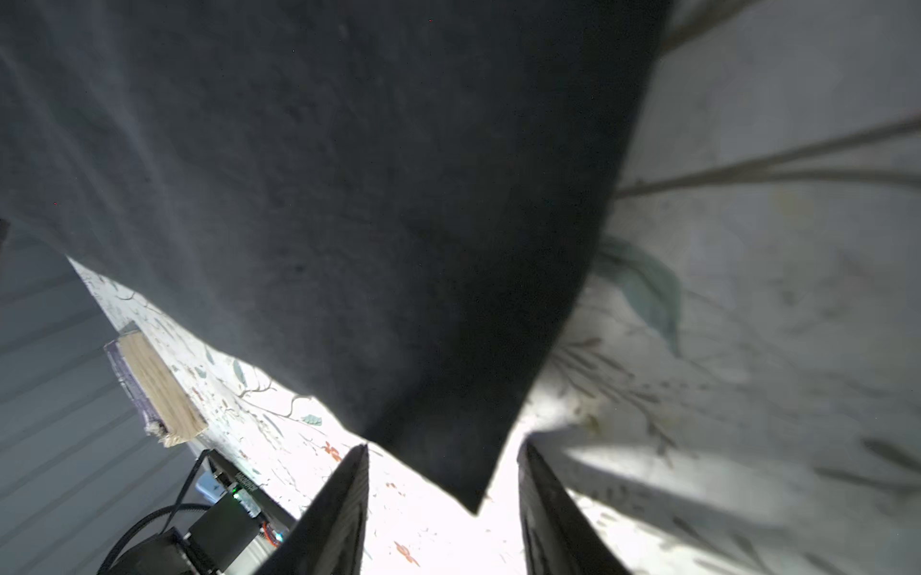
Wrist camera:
In the wrist camera view, aligning the jaws with the black cloth @ (337,174) takes a move of 1 inch to the left and 3 inches up.
In this image, the depth of the black cloth @ (337,174) is roughly 2 inches.
